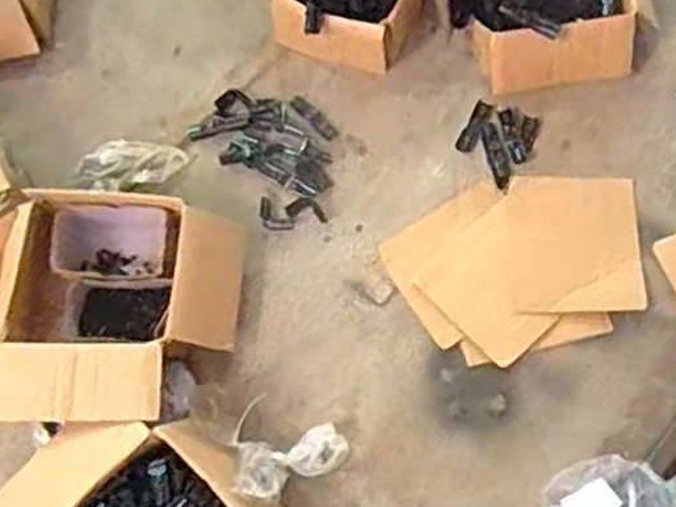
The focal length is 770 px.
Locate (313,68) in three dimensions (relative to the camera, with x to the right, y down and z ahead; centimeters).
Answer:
(-4.9, -41.0, 177.7)

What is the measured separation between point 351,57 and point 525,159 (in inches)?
17.54

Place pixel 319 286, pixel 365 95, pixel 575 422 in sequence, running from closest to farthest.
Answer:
pixel 575 422
pixel 319 286
pixel 365 95

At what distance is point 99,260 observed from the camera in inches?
63.65

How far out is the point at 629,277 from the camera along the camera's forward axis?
150.8 centimetres

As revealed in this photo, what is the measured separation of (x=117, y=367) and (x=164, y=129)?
699 mm

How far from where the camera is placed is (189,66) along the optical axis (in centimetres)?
201.6

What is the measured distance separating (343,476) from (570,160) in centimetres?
81.8

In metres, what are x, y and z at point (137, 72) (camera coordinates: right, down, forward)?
(-0.482, -0.438, 2.004)

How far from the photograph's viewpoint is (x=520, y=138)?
166.0 cm

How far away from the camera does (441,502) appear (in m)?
1.388

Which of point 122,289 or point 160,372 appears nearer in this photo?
point 160,372

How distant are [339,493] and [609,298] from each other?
0.658 metres

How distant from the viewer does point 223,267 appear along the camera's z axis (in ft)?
5.093

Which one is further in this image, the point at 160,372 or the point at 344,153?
the point at 344,153

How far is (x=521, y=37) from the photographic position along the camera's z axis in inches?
65.25

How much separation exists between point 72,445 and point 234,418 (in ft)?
0.941

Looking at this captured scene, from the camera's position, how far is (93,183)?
1.707 m

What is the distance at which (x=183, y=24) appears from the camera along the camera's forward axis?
6.566 ft

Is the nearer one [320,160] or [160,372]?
[160,372]

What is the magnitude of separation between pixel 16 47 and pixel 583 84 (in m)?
1.308

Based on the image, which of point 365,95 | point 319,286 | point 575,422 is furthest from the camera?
point 365,95

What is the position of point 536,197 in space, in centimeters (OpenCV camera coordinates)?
(42.2, -11.8, 160.4)
